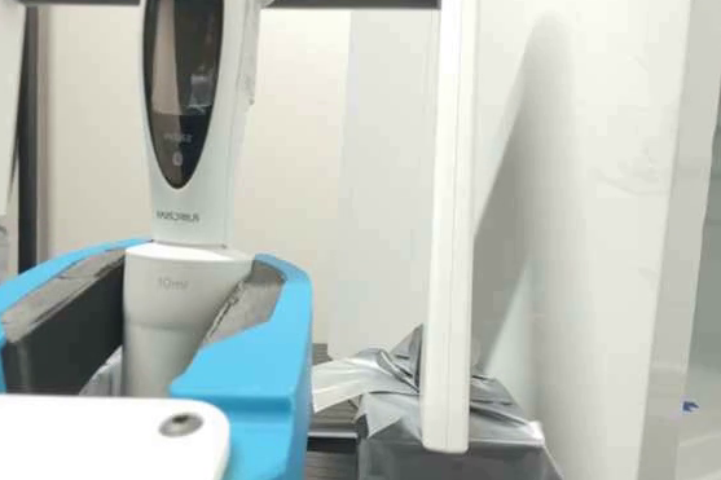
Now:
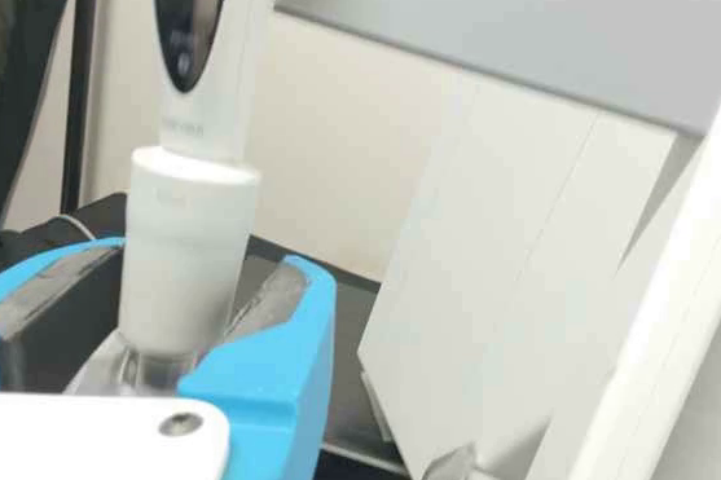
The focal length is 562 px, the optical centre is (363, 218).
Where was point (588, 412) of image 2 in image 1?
[432, 147]
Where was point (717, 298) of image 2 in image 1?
[471, 60]
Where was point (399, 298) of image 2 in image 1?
[345, 287]
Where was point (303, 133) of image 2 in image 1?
[241, 240]
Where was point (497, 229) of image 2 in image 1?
[395, 182]
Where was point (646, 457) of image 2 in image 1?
[465, 152]
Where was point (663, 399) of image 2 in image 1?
[463, 118]
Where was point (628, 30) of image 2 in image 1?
out of view
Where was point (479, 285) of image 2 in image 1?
[394, 226]
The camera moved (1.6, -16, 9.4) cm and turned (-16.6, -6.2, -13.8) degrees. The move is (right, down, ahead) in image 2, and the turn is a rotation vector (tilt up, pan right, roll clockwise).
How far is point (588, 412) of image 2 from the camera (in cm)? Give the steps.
Match in image 1: (432, 147)
Lens distortion: small
With the camera's turn undone = (432, 147) rotated by (16.6, 6.2, 13.8) degrees = (540, -3)
Shift in y = -3 − 412 = -415 px
Pixels from centre = -3 − 218 = -221 px
Depth = (focal length × move down − pixels from centre × move ahead) ÷ shift = (562 × (-16) − (-221) × 9.4) ÷ (-415) = (-8992 − (-2077.4)) ÷ (-415) = -6914.6 ÷ (-415) = 16.7 cm
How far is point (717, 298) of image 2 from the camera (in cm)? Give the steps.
Match in image 1: (471, 60)
Lens distortion: small
With the camera's turn undone = (471, 60) rotated by (16.6, 6.2, 13.8) degrees = (617, -99)
Shift in y = -99 − 298 = -397 px
Pixels from centre = -99 − 218 = -317 px
Depth = (focal length × move down − pixels from centre × move ahead) ÷ shift = (562 × (-16) − (-317) × 9.4) ÷ (-397) = (-8992 − (-2979.8)) ÷ (-397) = -6012.2 ÷ (-397) = 15.1 cm
